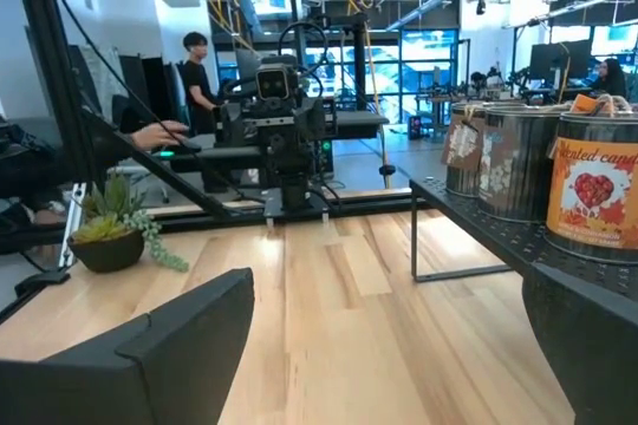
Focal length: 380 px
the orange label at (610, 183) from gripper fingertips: 0.195 meters
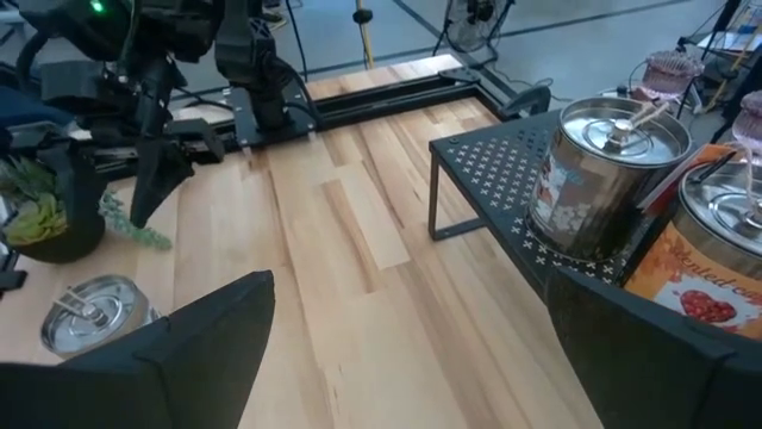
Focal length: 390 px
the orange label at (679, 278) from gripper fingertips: 0.175 meters
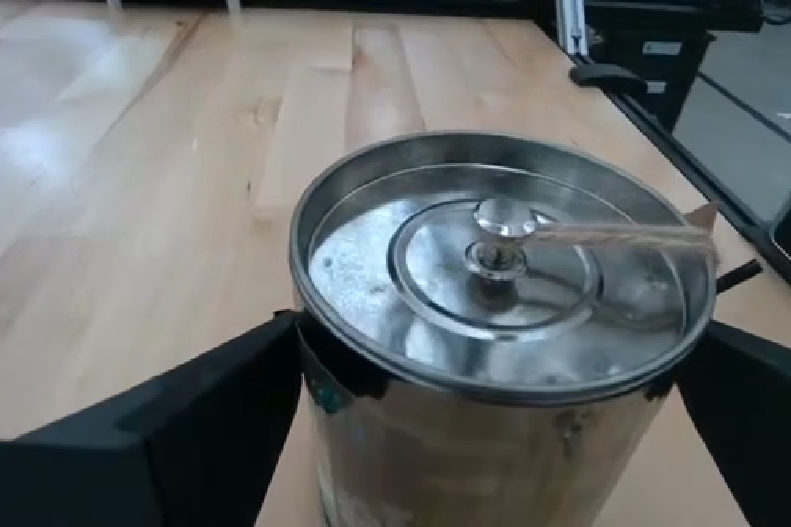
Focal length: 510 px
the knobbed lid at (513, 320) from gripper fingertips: 0.029 meters
